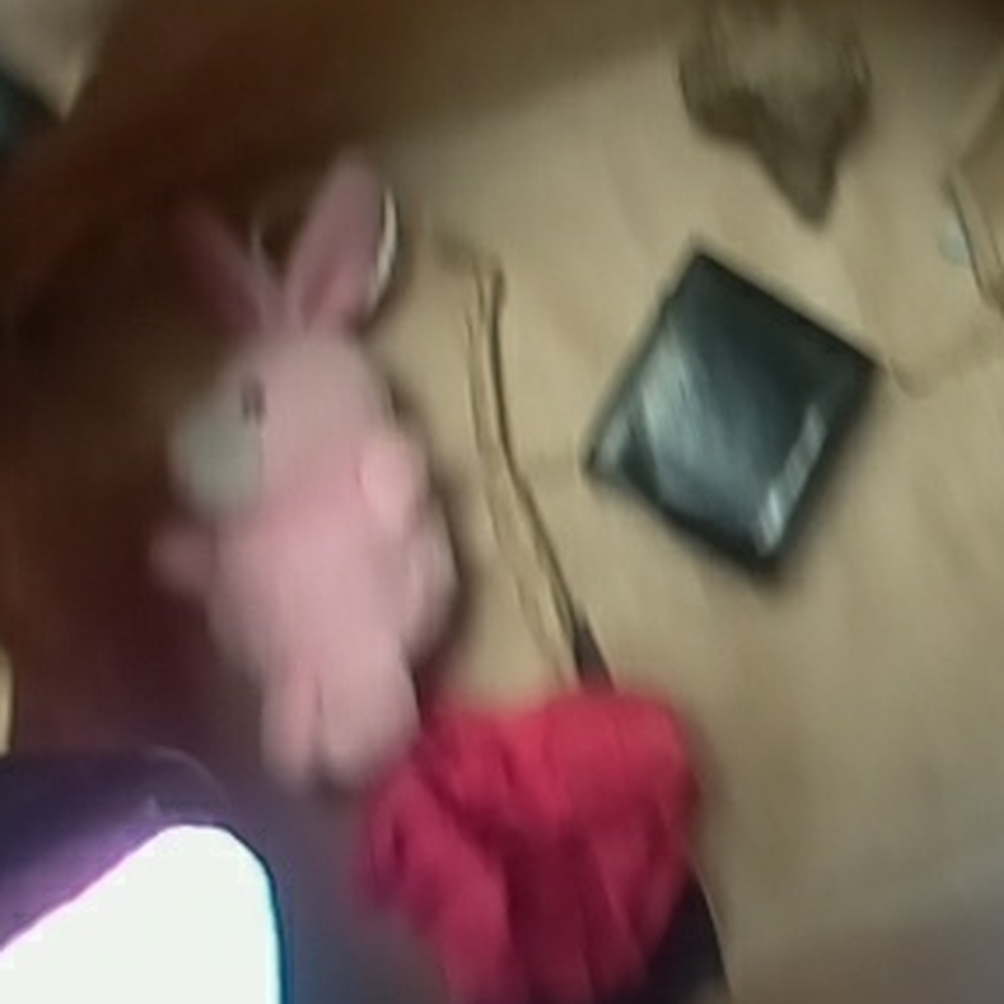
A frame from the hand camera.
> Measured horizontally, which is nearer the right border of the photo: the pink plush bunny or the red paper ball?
the red paper ball
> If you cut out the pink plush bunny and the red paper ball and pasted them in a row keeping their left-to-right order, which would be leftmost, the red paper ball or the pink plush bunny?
the pink plush bunny
